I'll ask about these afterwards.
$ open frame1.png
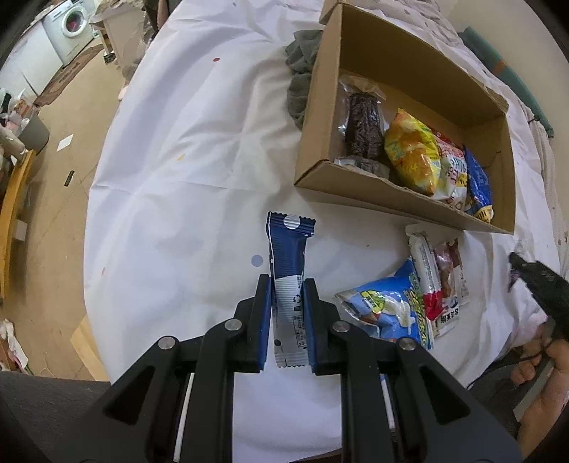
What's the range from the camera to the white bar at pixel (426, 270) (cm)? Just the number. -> 18.6
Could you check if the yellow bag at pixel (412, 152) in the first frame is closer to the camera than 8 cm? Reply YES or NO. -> NO
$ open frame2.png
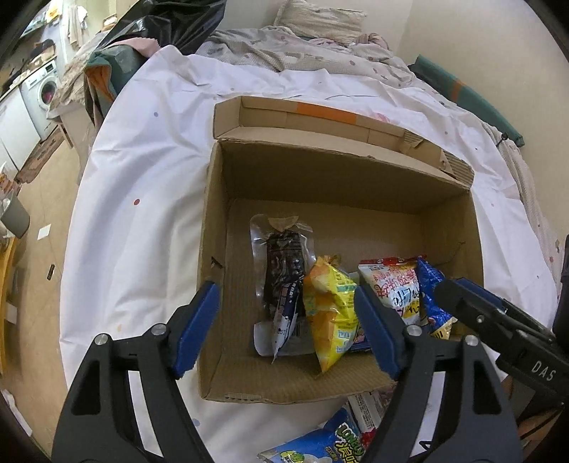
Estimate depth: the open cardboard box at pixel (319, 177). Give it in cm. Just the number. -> 19.7
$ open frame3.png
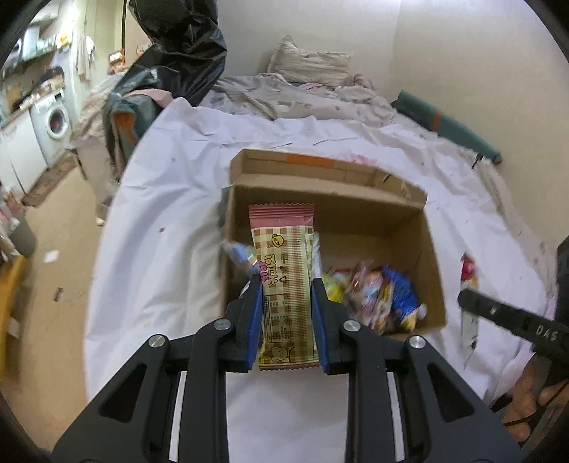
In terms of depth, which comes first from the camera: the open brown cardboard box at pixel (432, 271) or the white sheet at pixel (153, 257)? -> open brown cardboard box
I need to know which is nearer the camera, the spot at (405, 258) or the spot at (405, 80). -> spot at (405, 258)
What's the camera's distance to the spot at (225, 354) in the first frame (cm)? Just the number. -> 6.2
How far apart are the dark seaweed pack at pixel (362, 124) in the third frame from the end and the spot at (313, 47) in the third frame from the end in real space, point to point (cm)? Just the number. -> 13.3
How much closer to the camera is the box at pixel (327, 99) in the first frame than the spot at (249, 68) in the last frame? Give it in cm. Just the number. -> 106.3
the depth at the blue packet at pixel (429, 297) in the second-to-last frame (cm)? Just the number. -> 19.4
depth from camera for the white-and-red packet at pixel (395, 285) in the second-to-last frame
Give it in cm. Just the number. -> 19.7
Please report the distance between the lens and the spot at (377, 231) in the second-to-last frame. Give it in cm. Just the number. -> 25.9
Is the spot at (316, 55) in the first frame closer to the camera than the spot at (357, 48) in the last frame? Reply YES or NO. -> YES
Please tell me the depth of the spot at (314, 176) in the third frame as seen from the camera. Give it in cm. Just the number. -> 42.5
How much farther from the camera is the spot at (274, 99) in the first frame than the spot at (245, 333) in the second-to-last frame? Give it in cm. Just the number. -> 3.6
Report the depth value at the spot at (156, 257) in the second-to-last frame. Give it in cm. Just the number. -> 22.6
